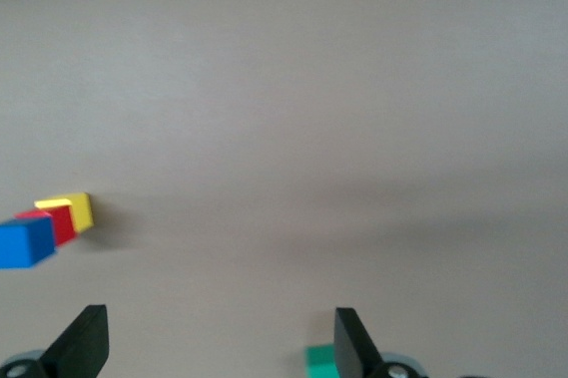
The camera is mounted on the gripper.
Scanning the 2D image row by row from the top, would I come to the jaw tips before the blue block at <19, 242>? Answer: No.
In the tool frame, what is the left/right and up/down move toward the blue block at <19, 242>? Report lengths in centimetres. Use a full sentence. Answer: The in-plane displacement from the gripper axis to the blue block at <19, 242> amounts to 24.4 cm left and 4.4 cm down.
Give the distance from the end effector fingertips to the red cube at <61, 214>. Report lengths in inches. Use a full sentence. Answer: Measured from the fingertips, the red cube at <61, 214> is 16.3 in away.
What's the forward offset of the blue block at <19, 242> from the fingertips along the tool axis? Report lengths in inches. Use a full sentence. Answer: Along the tool axis, the blue block at <19, 242> sits beyond the tool tip by 10.3 in.
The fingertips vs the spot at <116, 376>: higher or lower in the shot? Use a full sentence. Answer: The fingertips are higher in the shot.
